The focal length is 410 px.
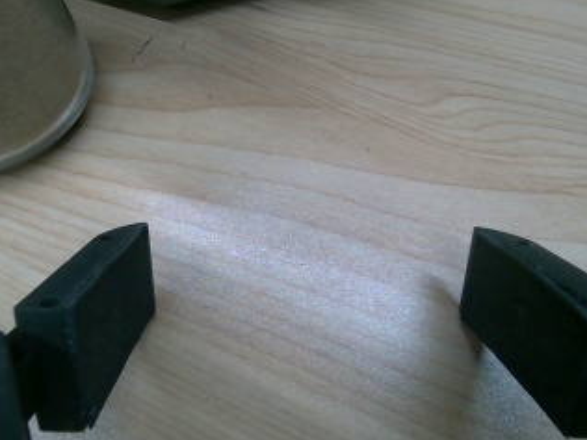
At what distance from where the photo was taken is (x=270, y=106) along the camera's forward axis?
0.591 feet

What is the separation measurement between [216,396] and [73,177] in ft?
0.345

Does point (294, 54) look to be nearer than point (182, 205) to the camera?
No

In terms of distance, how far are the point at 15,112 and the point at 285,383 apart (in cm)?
14.0

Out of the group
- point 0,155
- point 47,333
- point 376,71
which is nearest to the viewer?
point 47,333

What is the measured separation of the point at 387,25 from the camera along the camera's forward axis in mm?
206

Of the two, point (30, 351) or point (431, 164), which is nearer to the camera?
point (30, 351)

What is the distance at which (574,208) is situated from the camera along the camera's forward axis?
6.27 inches

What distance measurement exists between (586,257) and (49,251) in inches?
7.78

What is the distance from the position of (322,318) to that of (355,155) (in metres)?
0.070

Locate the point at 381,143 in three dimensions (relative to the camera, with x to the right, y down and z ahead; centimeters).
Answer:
(3.7, -3.2, 17.2)

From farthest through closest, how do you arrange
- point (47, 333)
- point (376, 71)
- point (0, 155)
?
point (376, 71), point (0, 155), point (47, 333)

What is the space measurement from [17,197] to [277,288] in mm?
112

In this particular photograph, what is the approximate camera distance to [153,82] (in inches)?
7.34

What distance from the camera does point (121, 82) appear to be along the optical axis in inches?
7.29

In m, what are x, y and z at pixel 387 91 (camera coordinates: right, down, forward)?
(0.042, -0.058, 0.185)

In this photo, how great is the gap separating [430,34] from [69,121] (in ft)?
0.570

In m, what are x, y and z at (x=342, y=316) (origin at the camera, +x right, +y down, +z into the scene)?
(0.017, 0.033, 0.139)

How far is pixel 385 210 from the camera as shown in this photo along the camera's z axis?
0.157 m

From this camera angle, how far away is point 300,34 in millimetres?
201

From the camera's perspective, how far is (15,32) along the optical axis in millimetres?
133

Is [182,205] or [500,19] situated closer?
[182,205]

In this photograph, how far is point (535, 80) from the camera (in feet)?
0.622
